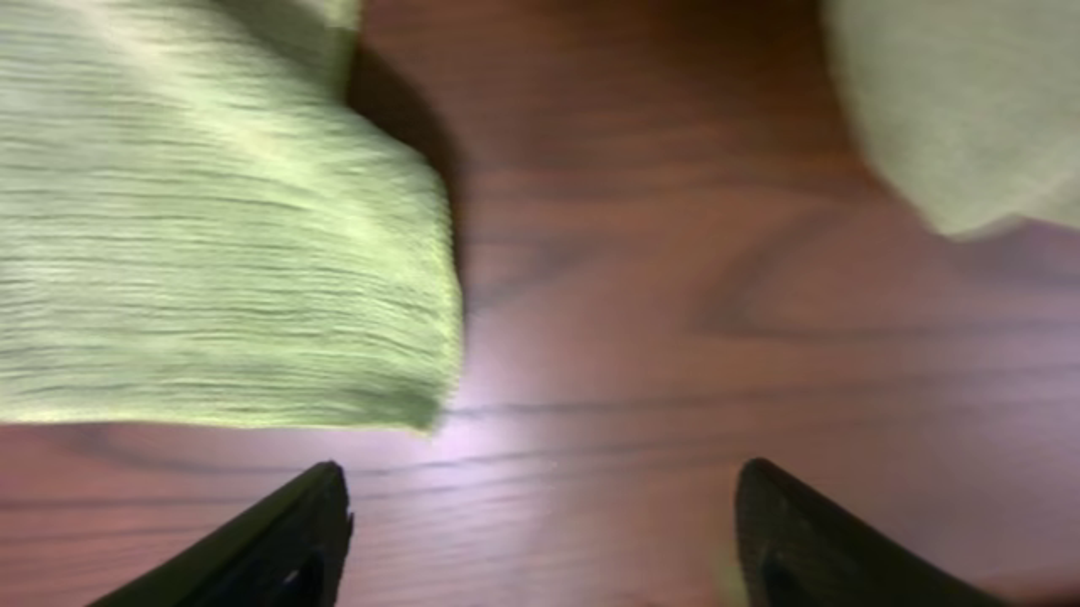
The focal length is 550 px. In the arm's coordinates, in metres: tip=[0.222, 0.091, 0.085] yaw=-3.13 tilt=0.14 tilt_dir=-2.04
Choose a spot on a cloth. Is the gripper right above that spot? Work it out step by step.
Cloth: pixel (230, 287)
Going straight down, the gripper lands at: (517, 315)
Gap right in the image ≈ -0.096 m
Gap up in the image ≈ 0.011 m
Image right, in the arm's axes = (cos(yaw), sin(yaw)) = (cos(-3.13), sin(-3.13)) = (-1.000, -0.012)
Image up, in the arm's axes = (-sin(yaw), cos(yaw)) = (0.012, -1.000)
Move = gap right × image right + gap up × image up = -0.096 × (-1.000, -0.012) + 0.011 × (0.012, -1.000) = (0.096, -0.010) m
Goal = tip + move = (0.222, 0.091) + (0.096, -0.010) = (0.318, 0.081) m
Length of the move = √(0.096² + (-0.010)²) = 0.097 m
Lined up (within 0.02 m)? 0.097 ≥ 0.02, so no
